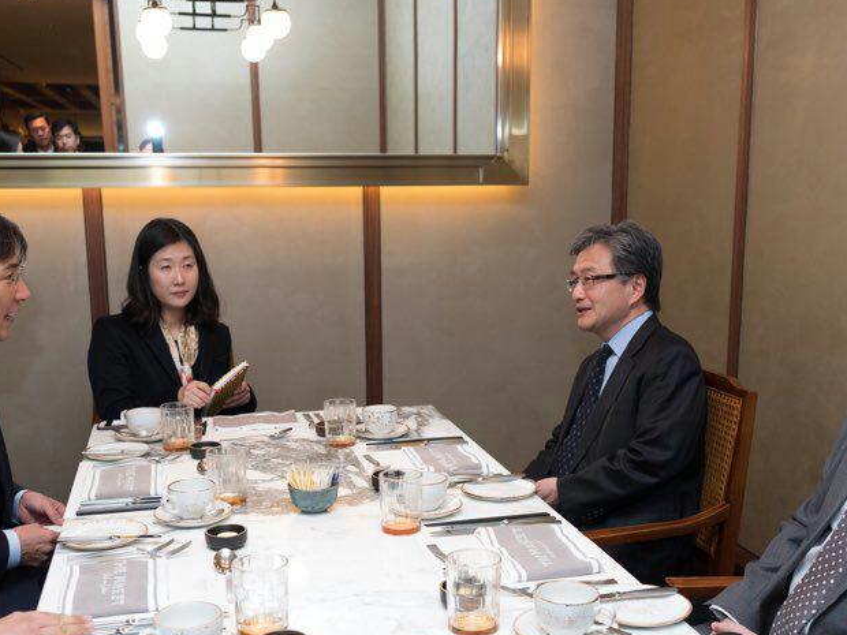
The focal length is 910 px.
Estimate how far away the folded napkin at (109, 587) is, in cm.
156.2
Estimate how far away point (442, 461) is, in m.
2.39
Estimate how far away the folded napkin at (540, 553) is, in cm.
169.0
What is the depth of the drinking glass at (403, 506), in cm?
188.4
